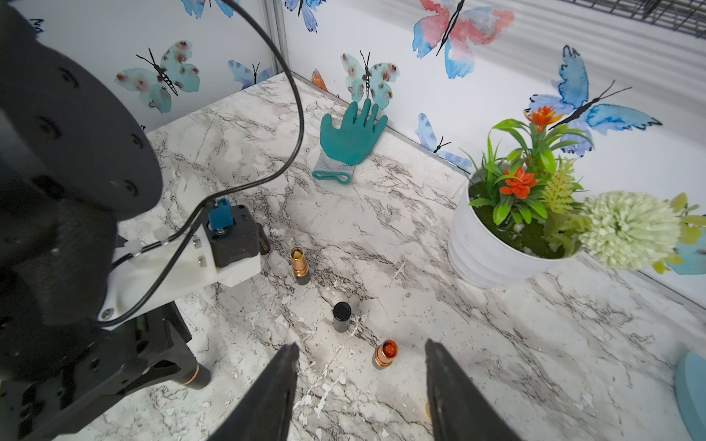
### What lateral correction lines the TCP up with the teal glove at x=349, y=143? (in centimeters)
left by 1.4cm

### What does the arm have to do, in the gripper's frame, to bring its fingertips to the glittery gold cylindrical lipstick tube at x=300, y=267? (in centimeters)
left by 6.5cm, down by 8.7cm, forward by 17.0cm

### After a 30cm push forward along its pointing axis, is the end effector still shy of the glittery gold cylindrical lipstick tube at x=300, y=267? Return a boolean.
false

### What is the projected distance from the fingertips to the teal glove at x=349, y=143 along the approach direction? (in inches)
16.4in

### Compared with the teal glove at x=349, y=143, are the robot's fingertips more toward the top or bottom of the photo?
bottom

